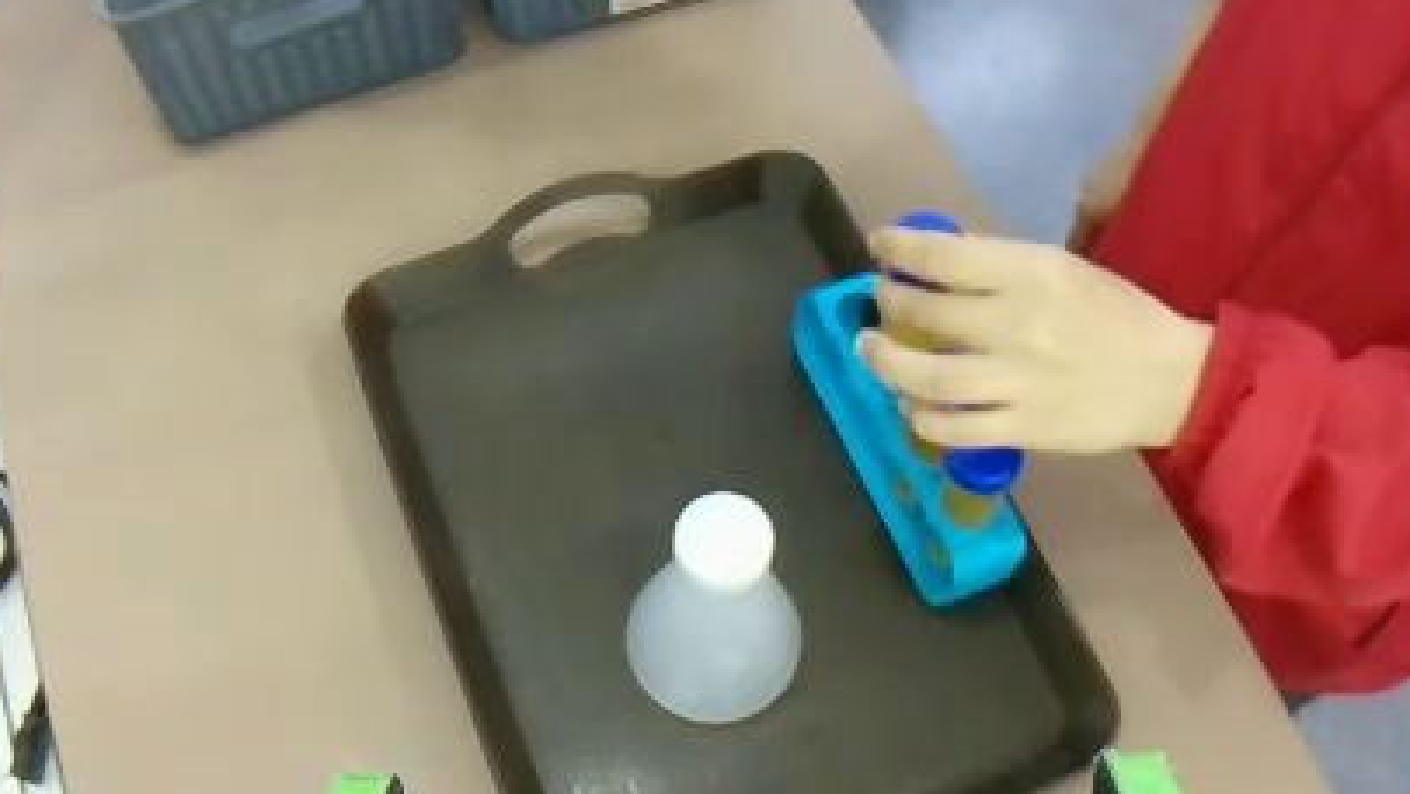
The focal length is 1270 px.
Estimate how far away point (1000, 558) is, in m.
0.583
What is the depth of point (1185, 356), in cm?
50.6
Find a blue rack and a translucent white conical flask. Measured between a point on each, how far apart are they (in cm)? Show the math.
Blue rack: pixel (952, 558), depth ≈ 58.0 cm
Translucent white conical flask: pixel (711, 639), depth ≈ 53.6 cm
Difference across the image ≈ 11.5 cm
Depth difference = 58.0 − 53.6 = 4.4 cm
Total distance = √(difference across the image² + depth difference²) = √(11.5² + 4.4²) = 12.3 cm
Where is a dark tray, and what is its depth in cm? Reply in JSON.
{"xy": [604, 384], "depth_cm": 67.7}
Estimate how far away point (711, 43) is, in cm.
80.4
